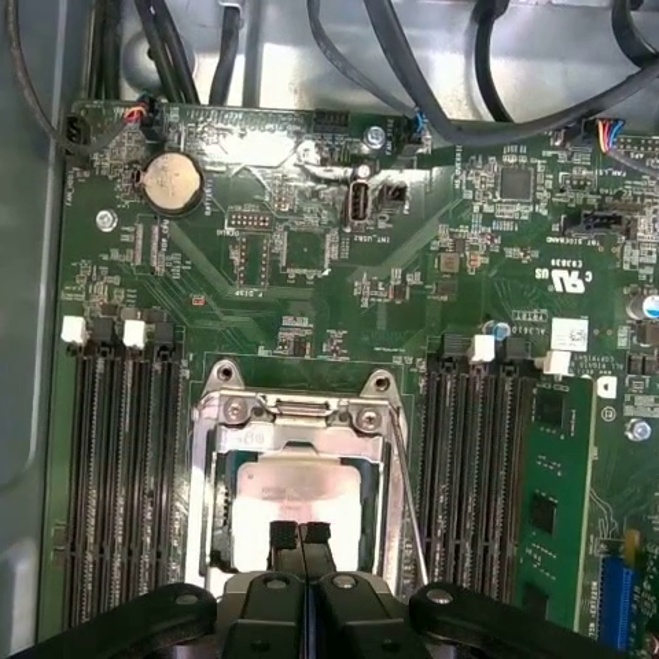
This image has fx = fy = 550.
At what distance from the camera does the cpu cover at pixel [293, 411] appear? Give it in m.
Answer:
Roughly 0.189 m from the viewpoint.
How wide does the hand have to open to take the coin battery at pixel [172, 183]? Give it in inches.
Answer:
0.9 in
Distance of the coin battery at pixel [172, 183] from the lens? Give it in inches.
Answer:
7.5 in or so.
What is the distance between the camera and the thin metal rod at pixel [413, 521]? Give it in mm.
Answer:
The camera is 192 mm from the thin metal rod at pixel [413, 521].
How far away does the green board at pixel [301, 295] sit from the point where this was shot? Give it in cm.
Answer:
Roughly 19.5 cm.
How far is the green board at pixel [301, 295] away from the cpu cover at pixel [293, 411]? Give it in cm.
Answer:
Around 4.1 cm.
